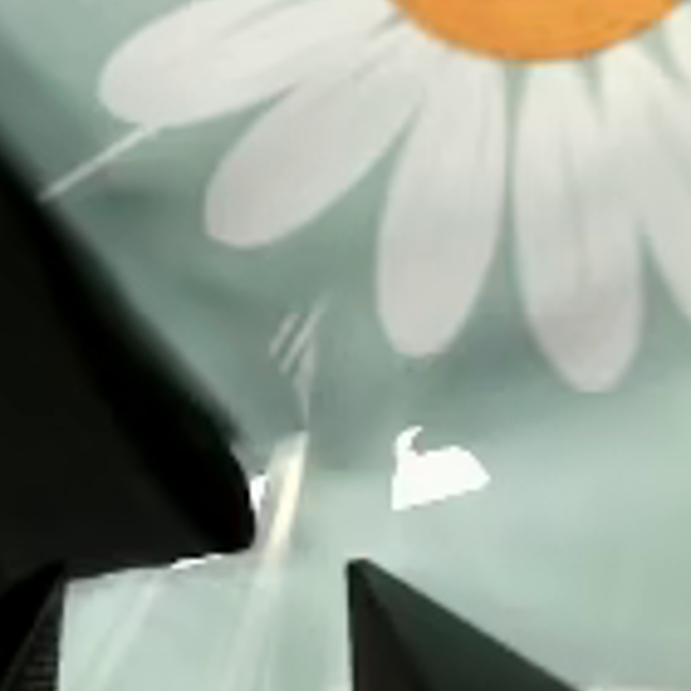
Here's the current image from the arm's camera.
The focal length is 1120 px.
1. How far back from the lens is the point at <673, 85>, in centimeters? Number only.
13.4
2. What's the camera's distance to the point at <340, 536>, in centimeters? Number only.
20.1
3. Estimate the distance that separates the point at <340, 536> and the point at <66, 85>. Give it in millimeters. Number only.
92
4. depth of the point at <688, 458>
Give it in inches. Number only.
6.6
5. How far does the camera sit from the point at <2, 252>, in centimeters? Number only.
18.2
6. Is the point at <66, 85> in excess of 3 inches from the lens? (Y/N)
Y.
